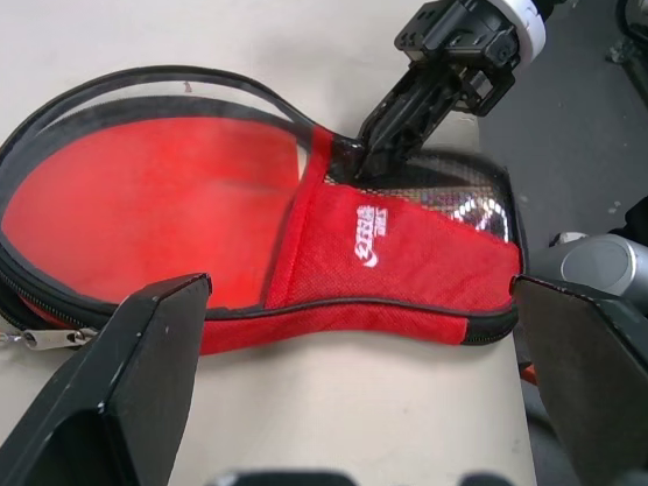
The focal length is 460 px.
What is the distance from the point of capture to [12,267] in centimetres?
18.2

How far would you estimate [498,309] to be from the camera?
0.22 meters

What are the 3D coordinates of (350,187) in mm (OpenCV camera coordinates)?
(14, -30, 252)

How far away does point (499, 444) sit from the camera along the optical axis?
199 millimetres

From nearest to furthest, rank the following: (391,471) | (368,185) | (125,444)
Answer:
(125,444) < (391,471) < (368,185)

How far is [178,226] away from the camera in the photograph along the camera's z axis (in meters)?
0.23

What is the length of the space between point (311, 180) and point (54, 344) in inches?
5.67

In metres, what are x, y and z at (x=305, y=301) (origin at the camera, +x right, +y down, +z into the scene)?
(-0.008, 0.026, 0.204)

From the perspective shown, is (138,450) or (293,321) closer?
(138,450)

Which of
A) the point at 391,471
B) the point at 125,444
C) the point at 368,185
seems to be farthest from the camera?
the point at 368,185

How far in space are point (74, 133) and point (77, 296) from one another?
0.369 ft

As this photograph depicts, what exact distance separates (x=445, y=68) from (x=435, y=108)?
0.02 meters

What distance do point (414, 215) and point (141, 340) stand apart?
0.20 metres

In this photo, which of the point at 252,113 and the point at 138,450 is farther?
the point at 252,113

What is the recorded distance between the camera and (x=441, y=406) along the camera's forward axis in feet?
0.68

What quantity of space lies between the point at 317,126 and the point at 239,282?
0.11 meters

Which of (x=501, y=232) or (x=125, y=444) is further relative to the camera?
(x=501, y=232)

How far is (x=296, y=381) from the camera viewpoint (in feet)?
0.68

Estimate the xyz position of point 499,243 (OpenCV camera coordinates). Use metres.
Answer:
(0.090, 0.000, 0.239)

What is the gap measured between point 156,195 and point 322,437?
0.469 feet

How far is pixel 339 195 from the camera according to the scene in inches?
9.66

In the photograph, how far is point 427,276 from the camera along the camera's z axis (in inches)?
8.74

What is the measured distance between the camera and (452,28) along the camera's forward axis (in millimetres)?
221
